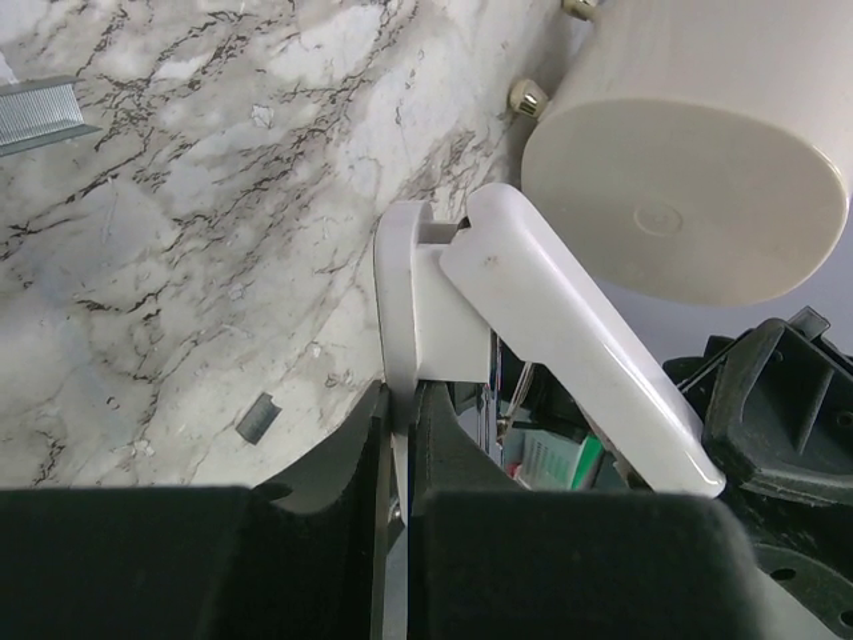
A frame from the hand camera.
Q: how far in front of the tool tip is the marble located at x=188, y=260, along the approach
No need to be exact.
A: I'd say 6 cm.
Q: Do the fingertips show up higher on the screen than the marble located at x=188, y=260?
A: No.
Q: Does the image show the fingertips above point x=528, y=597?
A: Yes.
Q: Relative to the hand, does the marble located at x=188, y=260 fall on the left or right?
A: Confirmed: left.
